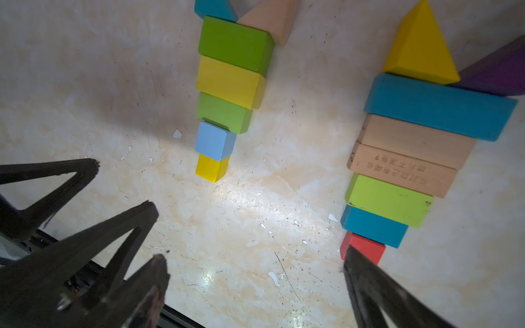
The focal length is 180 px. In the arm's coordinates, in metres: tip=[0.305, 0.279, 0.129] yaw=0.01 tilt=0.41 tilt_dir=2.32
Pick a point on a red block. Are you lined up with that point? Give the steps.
Red block: pixel (372, 249)
Where the gripper would land: (286, 189)
Offset right in the image ~ 0.085 m
Offset up in the image ~ -0.044 m
Image right, in the arm's axes = (cos(yaw), sin(yaw)) = (cos(0.01), sin(0.01)) = (1.000, 0.010)
Image up, in the arm's axes = (-sin(yaw), cos(yaw)) = (-0.010, 1.000)
Move = offset right * image right + offset up * image up = 0.085 * (1.000, 0.010) + (-0.044) * (-0.010, 1.000) = (0.085, -0.043) m
Target = tip + move = (0.305, 0.279) + (0.085, -0.043) = (0.390, 0.236) m
Length of the move = sqrt(0.085**2 + (-0.043)**2) = 0.095 m
Lined up (within 0.02 m)? 0.095 >= 0.02, so no
